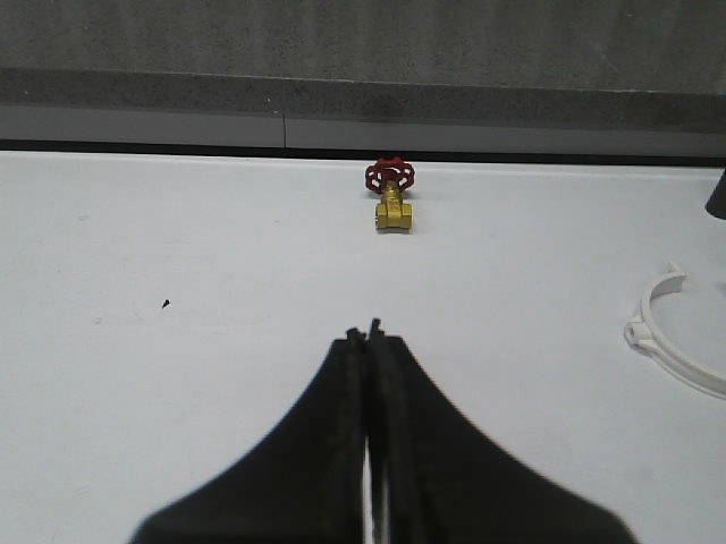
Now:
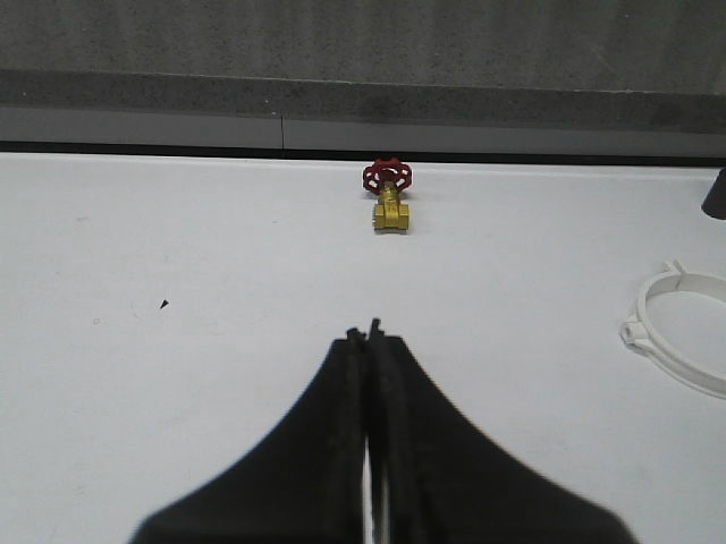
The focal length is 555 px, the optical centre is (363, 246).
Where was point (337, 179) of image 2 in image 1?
[339, 178]
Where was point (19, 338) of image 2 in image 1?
[20, 337]
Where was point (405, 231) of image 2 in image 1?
[408, 231]
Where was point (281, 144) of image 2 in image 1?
[283, 143]
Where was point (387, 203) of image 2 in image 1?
[389, 202]
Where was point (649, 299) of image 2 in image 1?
[653, 300]
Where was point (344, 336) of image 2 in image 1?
[344, 336]
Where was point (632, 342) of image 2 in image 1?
[636, 343]
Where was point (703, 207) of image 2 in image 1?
[707, 208]
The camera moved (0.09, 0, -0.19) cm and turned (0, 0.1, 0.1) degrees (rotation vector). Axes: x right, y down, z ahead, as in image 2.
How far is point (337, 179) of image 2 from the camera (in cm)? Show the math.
Match in image 1: (339, 178)
Lens distortion: small
With the camera's turn undone = (339, 178) rotated by (0, -0.1, -0.1) degrees = (338, 178)
Disparity in x = 338 - 337 = 1 px, too small to triangulate
Depth by eye ≈ 61.8 cm
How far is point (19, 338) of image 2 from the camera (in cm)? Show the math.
Match in image 1: (20, 337)
Lens distortion: small
With the camera's turn undone = (20, 337) rotated by (0, -0.1, -0.1) degrees = (19, 338)
Disparity in x = 19 - 19 = 0 px, too small to triangulate
Depth by eye ≈ 42.8 cm
